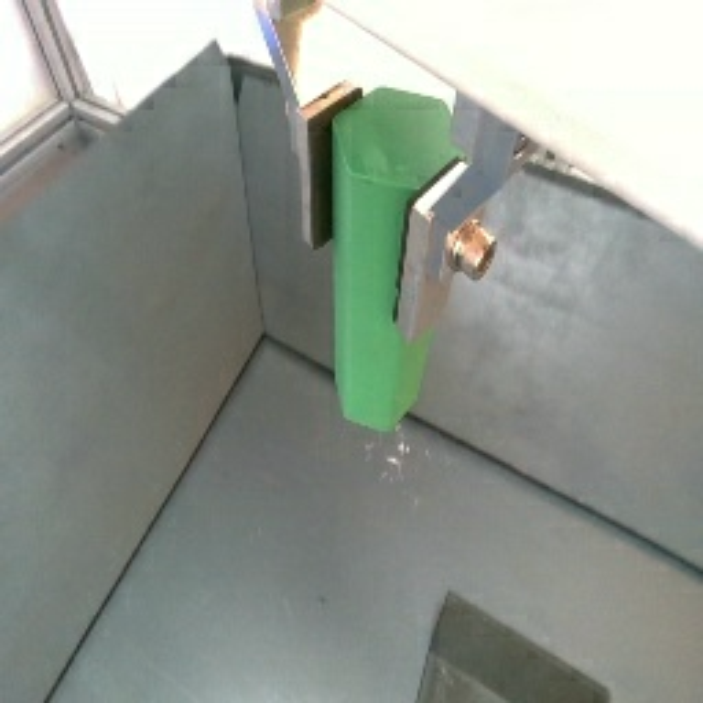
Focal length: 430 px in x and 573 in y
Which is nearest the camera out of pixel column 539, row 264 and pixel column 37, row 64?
pixel column 539, row 264

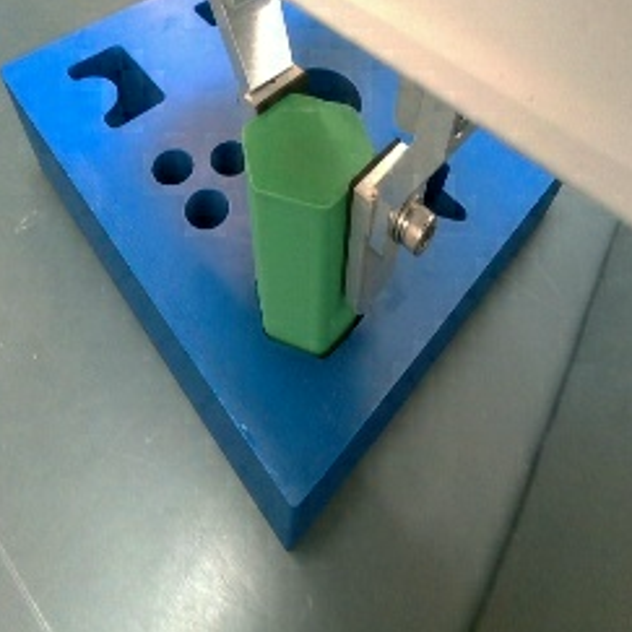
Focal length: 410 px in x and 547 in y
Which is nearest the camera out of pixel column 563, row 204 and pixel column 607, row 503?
pixel column 607, row 503

